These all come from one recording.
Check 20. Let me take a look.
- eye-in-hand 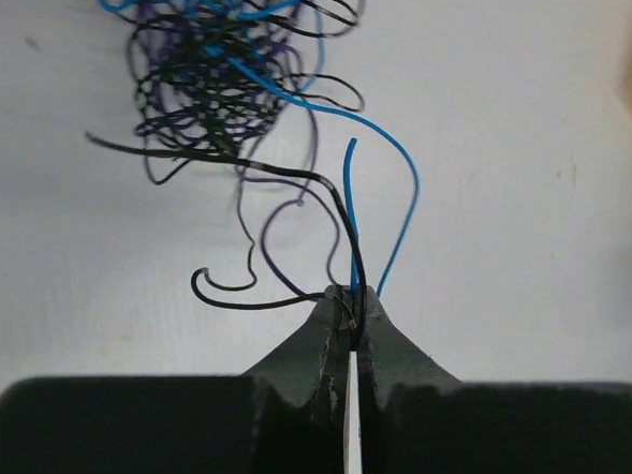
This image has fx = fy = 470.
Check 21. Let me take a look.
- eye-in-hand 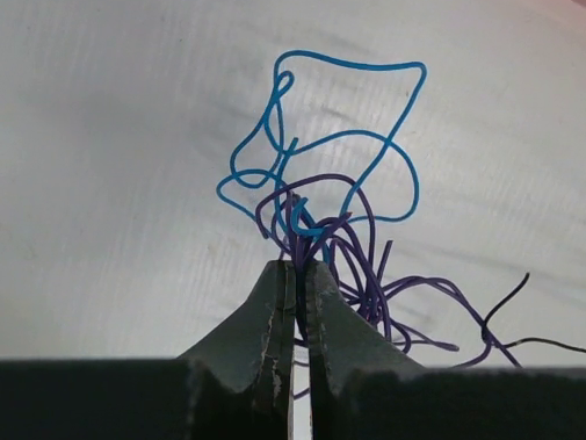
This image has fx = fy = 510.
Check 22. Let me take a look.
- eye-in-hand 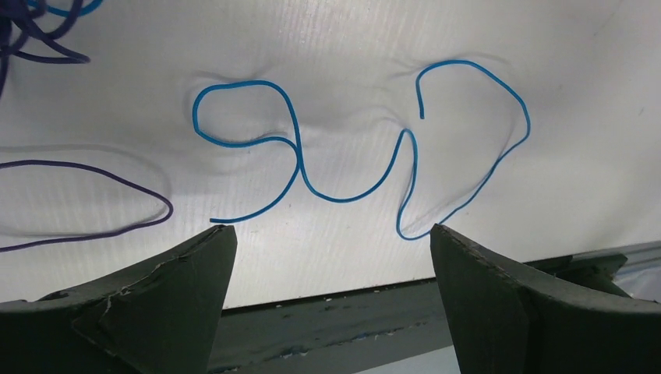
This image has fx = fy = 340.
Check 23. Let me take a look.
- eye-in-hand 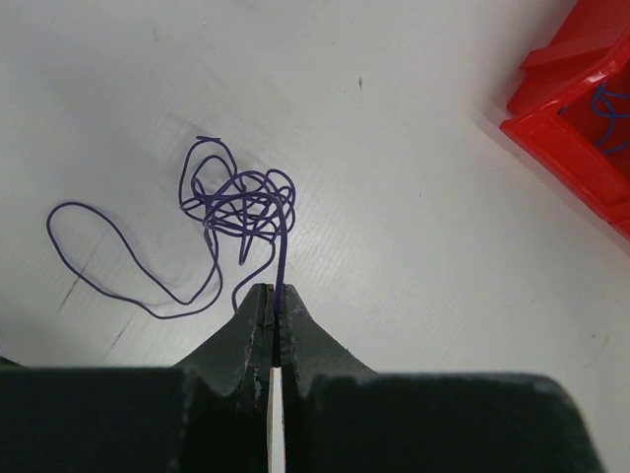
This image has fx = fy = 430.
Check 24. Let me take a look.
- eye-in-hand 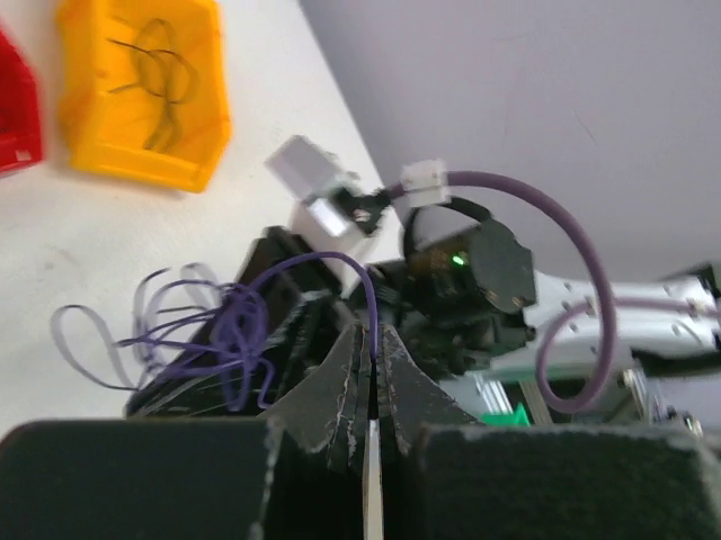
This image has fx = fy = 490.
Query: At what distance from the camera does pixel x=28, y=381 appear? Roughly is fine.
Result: Looks like 360 millimeters.
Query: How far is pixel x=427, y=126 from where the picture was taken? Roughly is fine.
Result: Roughly 769 millimeters.
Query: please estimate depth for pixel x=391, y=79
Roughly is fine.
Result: Close to 752 millimeters.
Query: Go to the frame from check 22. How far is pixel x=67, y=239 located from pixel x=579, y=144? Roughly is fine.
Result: 344 millimeters
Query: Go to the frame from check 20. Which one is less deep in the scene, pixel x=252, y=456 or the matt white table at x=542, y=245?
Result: Pixel x=252, y=456 is closer.
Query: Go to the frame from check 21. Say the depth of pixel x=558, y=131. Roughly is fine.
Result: It's roughly 245 millimeters from the lens.
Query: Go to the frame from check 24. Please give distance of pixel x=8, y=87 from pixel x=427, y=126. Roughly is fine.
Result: That's roughly 561 millimeters.
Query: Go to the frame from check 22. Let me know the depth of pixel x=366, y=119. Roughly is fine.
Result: Depth: 176 millimeters.
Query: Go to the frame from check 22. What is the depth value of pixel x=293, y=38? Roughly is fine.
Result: Roughly 139 millimeters.
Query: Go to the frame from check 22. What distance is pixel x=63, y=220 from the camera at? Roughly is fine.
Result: The depth is 146 millimeters.
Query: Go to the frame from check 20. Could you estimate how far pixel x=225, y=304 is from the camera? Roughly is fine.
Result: About 245 millimeters from the camera.
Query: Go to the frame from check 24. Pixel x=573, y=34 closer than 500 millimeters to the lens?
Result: No.
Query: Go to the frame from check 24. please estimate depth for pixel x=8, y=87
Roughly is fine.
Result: Roughly 335 millimeters.
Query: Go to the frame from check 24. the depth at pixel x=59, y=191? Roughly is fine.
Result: Depth: 404 millimeters.
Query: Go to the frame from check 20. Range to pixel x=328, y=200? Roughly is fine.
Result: That's 252 millimeters.
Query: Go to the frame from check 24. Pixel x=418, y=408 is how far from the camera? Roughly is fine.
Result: Maybe 82 millimeters.
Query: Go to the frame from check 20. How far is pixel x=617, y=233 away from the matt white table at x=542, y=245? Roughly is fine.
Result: 85 millimeters
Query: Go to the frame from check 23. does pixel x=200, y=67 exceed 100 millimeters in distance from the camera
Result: Yes.
